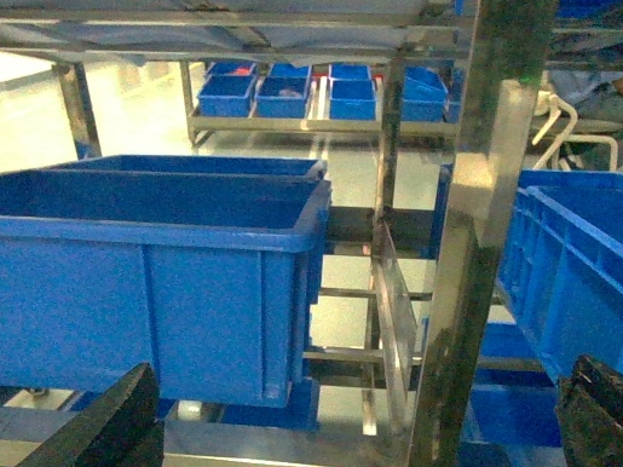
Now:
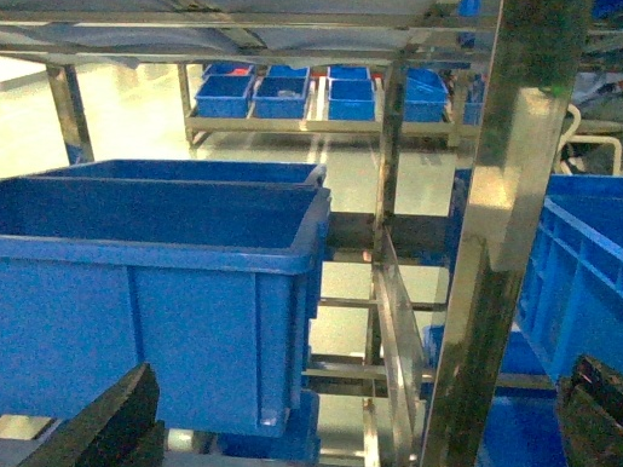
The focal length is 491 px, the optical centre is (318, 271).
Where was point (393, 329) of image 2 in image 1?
[391, 317]
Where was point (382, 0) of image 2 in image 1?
[379, 0]
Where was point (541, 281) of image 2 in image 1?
[530, 267]
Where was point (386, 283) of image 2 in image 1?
[384, 274]
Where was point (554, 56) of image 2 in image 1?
[525, 49]
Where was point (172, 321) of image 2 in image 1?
[183, 297]
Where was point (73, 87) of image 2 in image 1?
[82, 85]
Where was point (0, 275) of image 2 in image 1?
[24, 254]
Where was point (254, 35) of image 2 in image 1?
[259, 34]
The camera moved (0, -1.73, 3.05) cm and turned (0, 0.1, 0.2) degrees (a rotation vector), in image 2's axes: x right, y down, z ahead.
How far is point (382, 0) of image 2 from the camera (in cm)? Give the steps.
Same point in image 1: (379, 0)
Lens distortion: small
Corrected for the turn = (379, 0) rotated by (0, -0.1, -0.2) degrees = (377, 0)
Parallax in x = 377 − 382 = -5 px, too small to triangulate
Depth by eye ≈ 39.1 cm
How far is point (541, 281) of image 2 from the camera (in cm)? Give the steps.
Same point in image 1: (530, 267)
Lens distortion: small
Corrected for the turn = (530, 267) rotated by (0, -0.1, -0.2) degrees = (529, 266)
Parallax in y = 266 − 281 = -15 px
Pixels from centre = 266 − 271 = -5 px
Depth = (focal length × move down − pixels from centre × move ahead) ÷ parallax = (491 × (-1.73) − (-5) × 3.05) ÷ (-15) = (-849.43 − (-15.25)) ÷ (-15) = -834.18 ÷ (-15) = 55.6 cm
